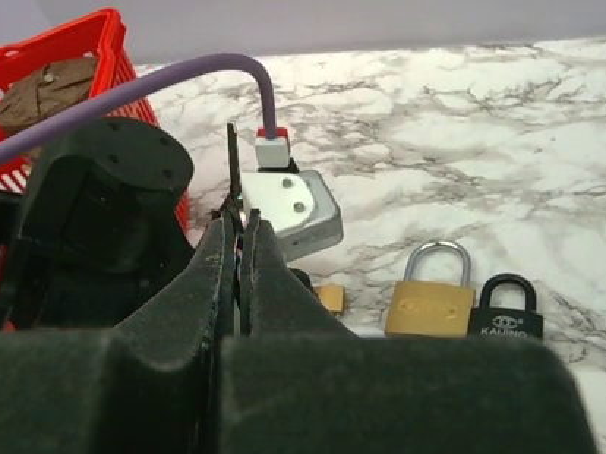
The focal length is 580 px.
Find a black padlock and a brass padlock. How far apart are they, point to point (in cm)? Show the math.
Black padlock: at (488, 319), depth ~ 43.5 cm
Brass padlock: at (426, 306), depth ~ 47.1 cm
Offset in the image plane ~ 3.7 cm
Depth offset = 47.1 - 43.5 = 3.6 cm
Distance = sqrt(offset in the image plane**2 + depth offset**2) = sqrt(3.7**2 + 3.6**2) = 5.2 cm
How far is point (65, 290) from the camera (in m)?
0.295
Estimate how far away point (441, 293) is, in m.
0.474
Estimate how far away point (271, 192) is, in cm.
31.8
